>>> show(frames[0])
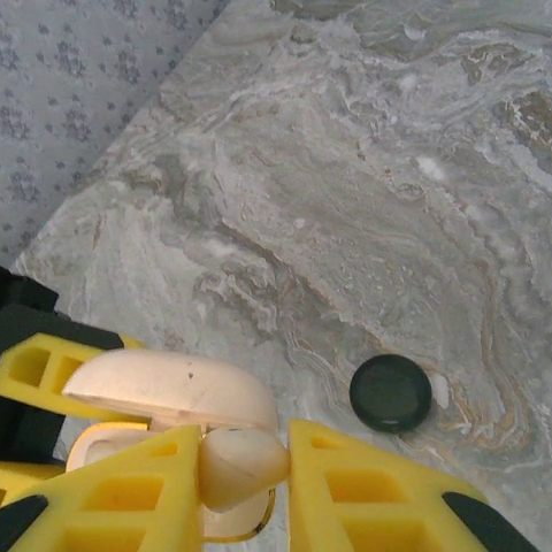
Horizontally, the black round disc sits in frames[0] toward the right.
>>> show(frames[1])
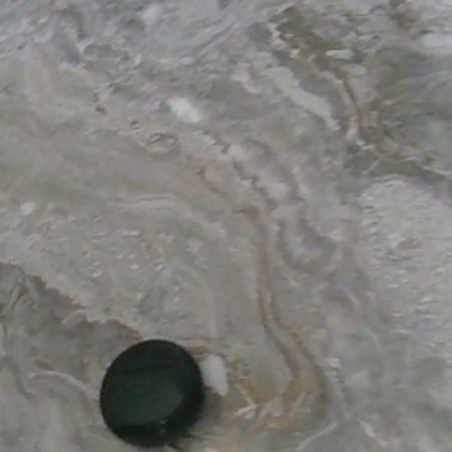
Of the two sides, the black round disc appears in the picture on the left.
